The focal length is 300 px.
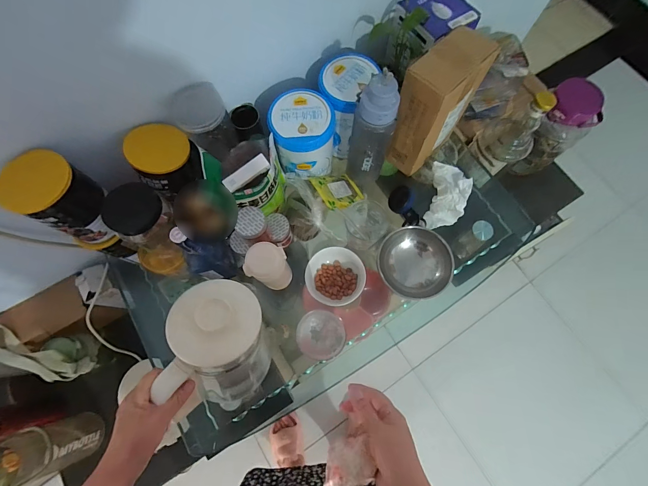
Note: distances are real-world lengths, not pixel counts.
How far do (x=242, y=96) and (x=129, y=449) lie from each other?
0.631 meters

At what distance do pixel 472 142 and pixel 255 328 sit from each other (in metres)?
0.813

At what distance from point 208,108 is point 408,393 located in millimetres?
1120

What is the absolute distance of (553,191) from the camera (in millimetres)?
1073

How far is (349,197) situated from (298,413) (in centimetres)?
78.1

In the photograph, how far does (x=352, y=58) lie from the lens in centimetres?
61.2

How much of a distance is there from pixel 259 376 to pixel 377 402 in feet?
0.777

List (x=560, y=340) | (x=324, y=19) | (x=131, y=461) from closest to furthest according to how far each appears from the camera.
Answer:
(x=131, y=461)
(x=324, y=19)
(x=560, y=340)

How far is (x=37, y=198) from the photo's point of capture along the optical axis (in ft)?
1.384

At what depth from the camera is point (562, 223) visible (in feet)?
3.583

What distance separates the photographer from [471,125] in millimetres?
880

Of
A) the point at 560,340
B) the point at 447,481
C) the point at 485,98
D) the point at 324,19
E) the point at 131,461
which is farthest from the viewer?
the point at 560,340

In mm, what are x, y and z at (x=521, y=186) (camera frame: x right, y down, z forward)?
(794, -228, 1205)

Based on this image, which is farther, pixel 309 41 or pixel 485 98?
pixel 485 98

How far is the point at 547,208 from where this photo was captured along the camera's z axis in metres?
1.081

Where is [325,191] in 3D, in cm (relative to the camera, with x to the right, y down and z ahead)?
(0.4, -11.4, 65.9)

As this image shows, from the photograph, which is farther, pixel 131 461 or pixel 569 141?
pixel 569 141

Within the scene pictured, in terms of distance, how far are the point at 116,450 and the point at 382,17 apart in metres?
0.856

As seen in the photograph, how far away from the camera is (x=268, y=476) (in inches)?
29.53

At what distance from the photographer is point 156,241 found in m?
0.589

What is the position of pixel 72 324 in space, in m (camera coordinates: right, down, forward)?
(-0.603, 0.196, 0.717)

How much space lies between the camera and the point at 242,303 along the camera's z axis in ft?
1.364

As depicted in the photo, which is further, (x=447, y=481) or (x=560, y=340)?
(x=560, y=340)
